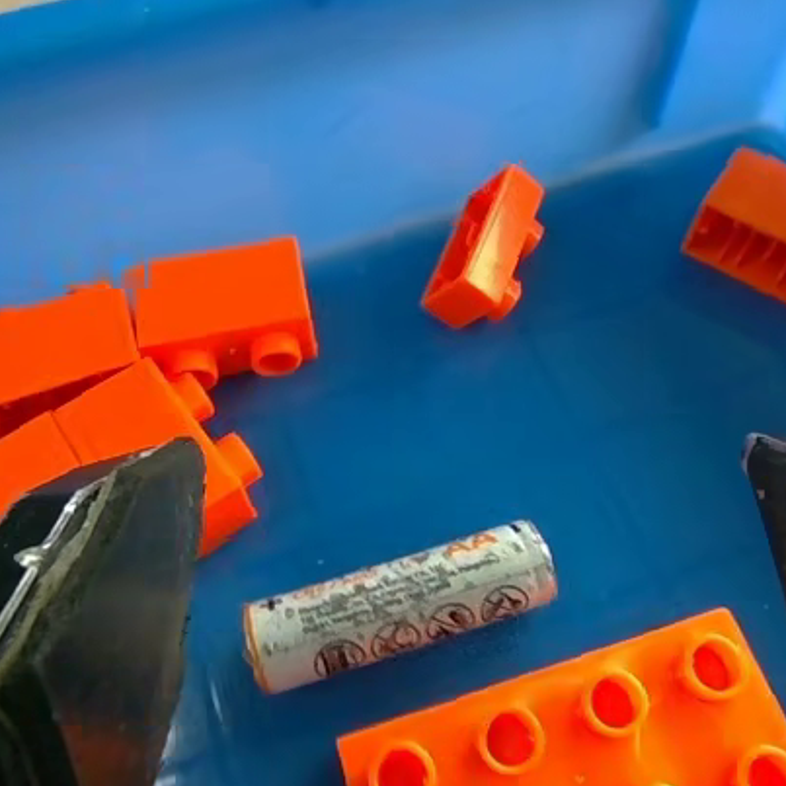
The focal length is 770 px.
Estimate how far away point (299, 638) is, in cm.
11.6
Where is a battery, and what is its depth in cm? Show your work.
Pixel: (322, 630)
Opposite edges: (248, 653), (550, 559)
Apparent size = sqrt((550 - 248)**2 + (653 - 559)**2) = 316 px
True size ~ 4.8 cm
Distance = focal length * true size / apparent size = 770 * 4.8 / 316 = 11.7 cm
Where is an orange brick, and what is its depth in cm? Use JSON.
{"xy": [781, 231], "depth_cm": 14.6}
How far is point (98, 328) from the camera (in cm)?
13.4
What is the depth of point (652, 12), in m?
0.142
